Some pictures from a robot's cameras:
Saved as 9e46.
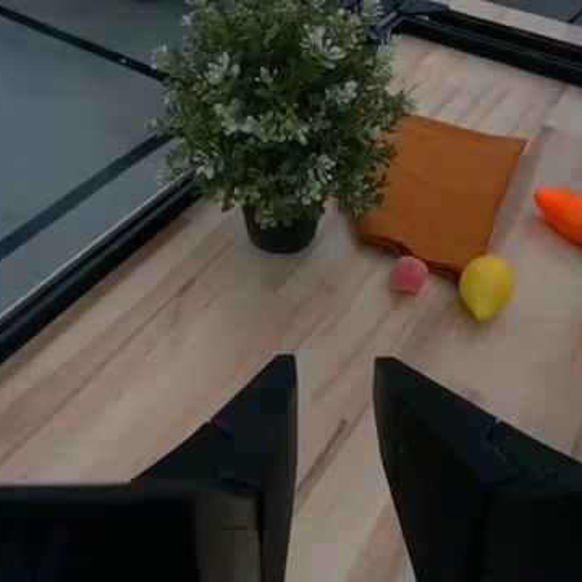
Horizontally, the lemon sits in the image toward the right.
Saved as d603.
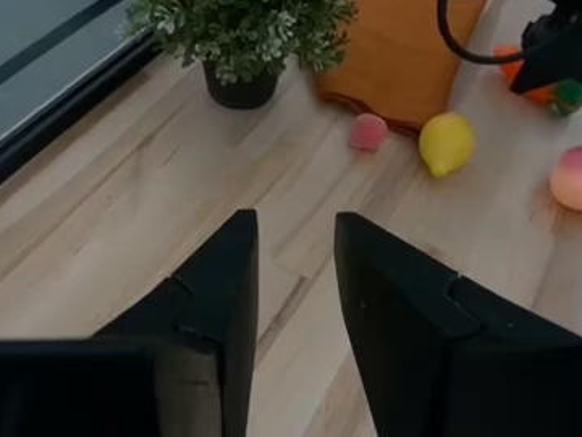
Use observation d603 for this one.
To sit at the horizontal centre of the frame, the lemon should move left.
